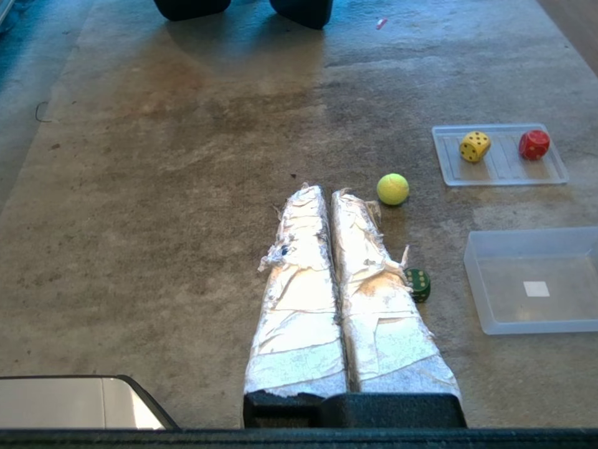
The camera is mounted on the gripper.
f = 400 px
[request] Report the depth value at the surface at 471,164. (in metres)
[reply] 0.915 metres from the camera.
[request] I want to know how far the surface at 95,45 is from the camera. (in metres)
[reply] That's 1.280 metres.
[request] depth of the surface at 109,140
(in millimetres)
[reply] It's roughly 1028 millimetres from the lens.
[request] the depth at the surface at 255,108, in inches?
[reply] 41.8 inches.
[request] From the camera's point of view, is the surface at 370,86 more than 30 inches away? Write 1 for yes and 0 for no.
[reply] 1
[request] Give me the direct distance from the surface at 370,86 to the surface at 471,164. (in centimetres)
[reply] Roughly 35.2 centimetres.
